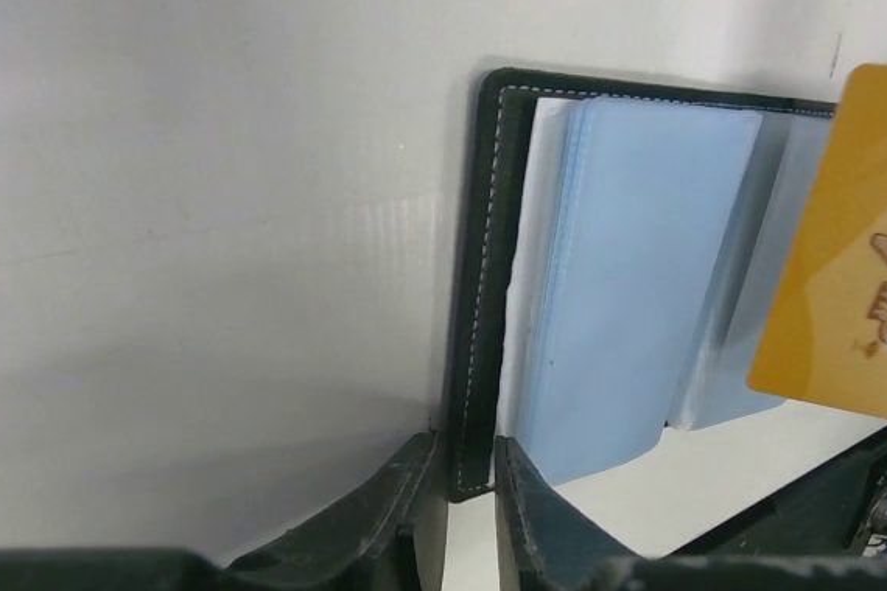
Please estimate how far the card holder seen at [509, 94] lies ahead of the gripper tips along its pointing axis.
0.032 metres

distance left right from fingers to the card holder seen at [509, 94]?
right 0.008 metres

